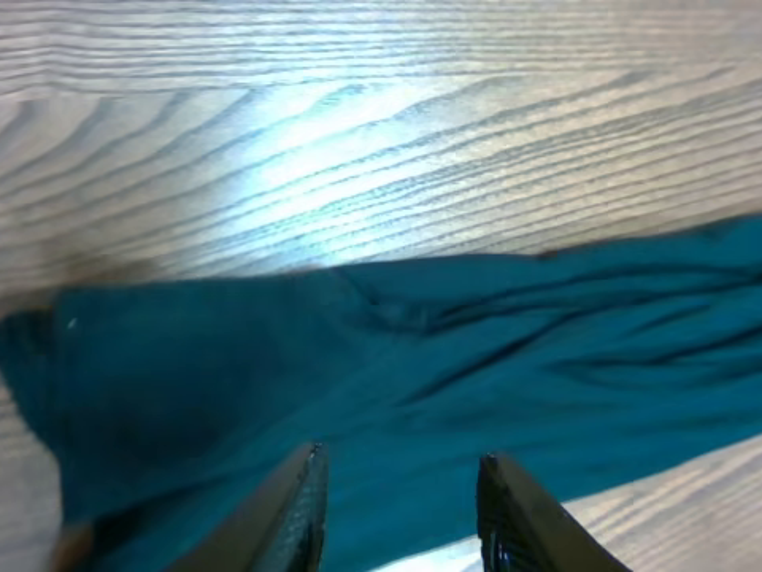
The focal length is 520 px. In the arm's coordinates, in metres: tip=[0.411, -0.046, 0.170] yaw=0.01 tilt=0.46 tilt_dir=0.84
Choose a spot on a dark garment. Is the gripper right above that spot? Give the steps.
Dark garment: pixel (600, 358)
Spot straight below the gripper: (295, 318)
Offset right in the image ≈ 0.187 m
Offset up in the image ≈ -0.036 m
Image right, in the arm's axes = (cos(yaw), sin(yaw)) = (cos(0.01), sin(0.01)) = (1.000, 0.010)
Image up, in the arm's axes = (-sin(yaw), cos(yaw)) = (-0.010, 1.000)
Move = offset right × image right + offset up × image up = 0.187 × (1.000, 0.010) + (-0.036) × (-0.010, 1.000) = (0.187, -0.034) m
Goal = tip + move = (0.411, -0.046) + (0.187, -0.034) = (0.598, -0.080) m
Distance to move = √(0.187² + (-0.034)²) = 0.190 m
Lined up (within 0.02 m)? 0.190 ≥ 0.02, so no
